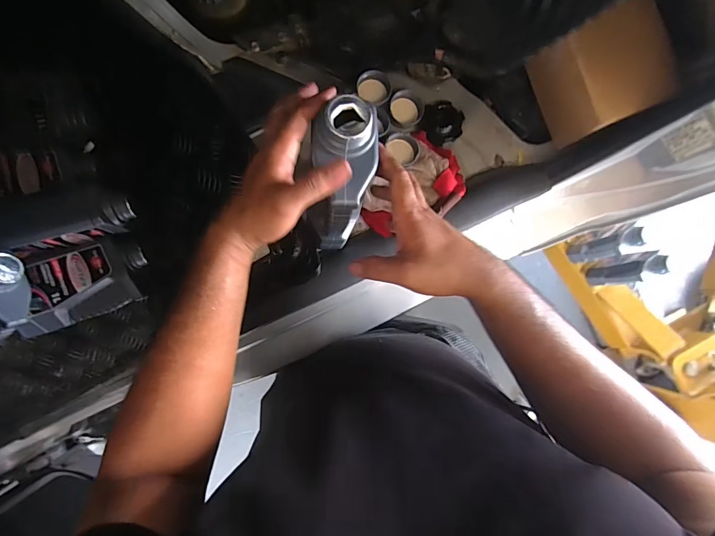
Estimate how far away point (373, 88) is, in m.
0.57
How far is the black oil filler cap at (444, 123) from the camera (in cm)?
58.2
